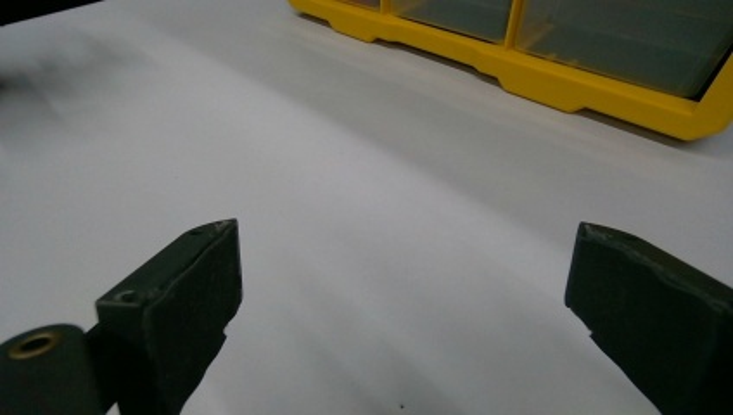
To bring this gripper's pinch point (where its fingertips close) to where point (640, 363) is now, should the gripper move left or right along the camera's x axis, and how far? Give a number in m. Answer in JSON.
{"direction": "right", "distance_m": 0.044}

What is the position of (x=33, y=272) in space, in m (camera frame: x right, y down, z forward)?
(-0.169, 0.033, 0.190)

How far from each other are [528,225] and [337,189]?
103 mm

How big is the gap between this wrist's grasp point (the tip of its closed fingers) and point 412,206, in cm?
9.2

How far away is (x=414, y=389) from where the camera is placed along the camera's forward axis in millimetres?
138

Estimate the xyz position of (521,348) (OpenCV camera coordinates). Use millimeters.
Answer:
(61, 55, 146)

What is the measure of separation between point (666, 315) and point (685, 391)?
0.041 ft

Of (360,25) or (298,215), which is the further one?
(360,25)

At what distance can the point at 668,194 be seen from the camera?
0.638 feet

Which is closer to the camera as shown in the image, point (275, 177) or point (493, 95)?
point (275, 177)

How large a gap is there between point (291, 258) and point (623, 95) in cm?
21.5

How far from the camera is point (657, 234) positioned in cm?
17.8

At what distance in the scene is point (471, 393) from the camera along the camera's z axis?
0.446 ft

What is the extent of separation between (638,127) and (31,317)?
347 millimetres

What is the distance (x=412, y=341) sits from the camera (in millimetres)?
151

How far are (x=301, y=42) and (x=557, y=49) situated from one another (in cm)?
22.8

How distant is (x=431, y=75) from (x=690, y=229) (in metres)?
0.197

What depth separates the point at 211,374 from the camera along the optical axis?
0.148 m

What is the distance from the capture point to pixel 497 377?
139 millimetres

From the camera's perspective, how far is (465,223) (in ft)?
0.629

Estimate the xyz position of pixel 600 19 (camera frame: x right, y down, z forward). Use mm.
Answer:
(139, -111, 221)

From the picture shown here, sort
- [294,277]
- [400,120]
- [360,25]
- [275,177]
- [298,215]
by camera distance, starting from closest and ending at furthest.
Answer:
1. [294,277]
2. [298,215]
3. [275,177]
4. [400,120]
5. [360,25]

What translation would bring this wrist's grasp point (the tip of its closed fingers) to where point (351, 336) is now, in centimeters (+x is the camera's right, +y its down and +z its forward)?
(-1.5, 4.7, 4.2)

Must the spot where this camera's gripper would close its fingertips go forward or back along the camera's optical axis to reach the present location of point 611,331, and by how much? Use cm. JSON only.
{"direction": "back", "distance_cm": 3.4}

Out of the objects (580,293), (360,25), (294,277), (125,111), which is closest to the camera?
(580,293)

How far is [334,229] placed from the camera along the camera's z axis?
0.642ft
